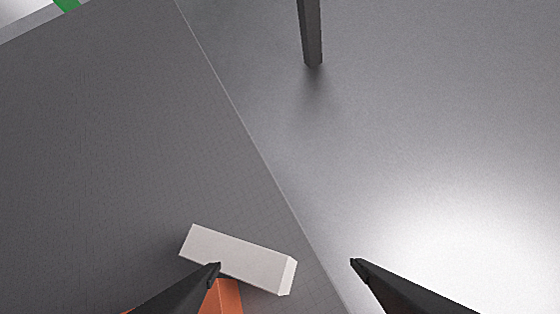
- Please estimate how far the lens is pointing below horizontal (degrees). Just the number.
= 59
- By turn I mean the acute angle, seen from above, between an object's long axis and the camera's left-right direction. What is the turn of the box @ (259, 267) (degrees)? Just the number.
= 18
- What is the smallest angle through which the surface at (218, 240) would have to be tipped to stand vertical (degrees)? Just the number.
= 90
